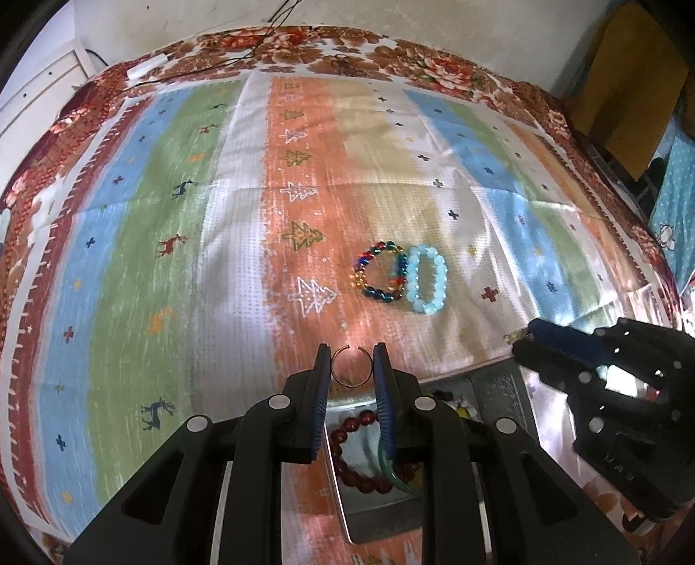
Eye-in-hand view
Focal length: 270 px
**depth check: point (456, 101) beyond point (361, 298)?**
yes

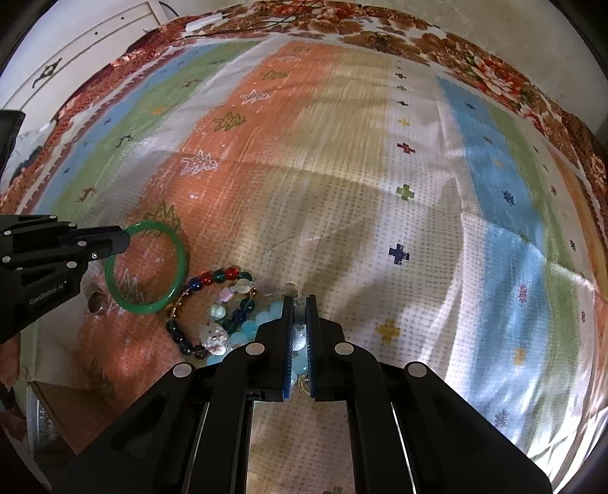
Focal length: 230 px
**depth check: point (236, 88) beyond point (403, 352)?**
yes

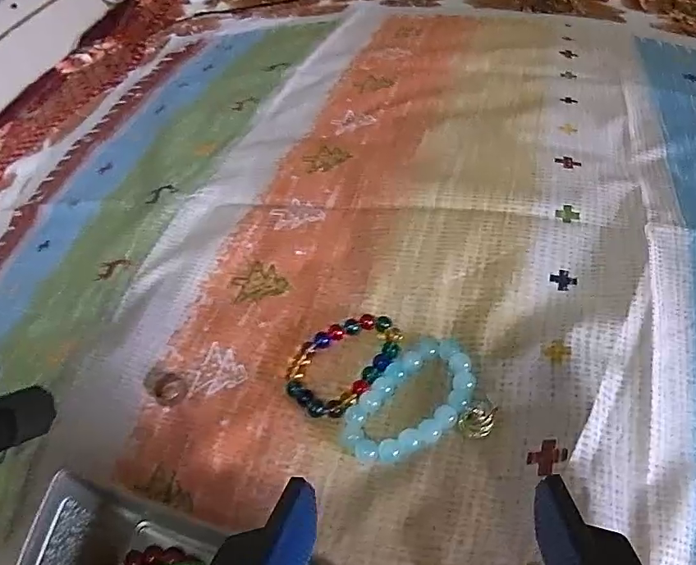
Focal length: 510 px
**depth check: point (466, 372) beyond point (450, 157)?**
no

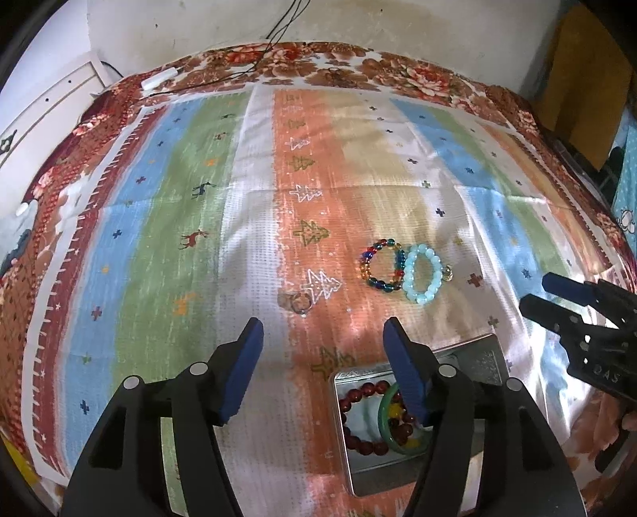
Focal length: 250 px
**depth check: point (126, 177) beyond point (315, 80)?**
no

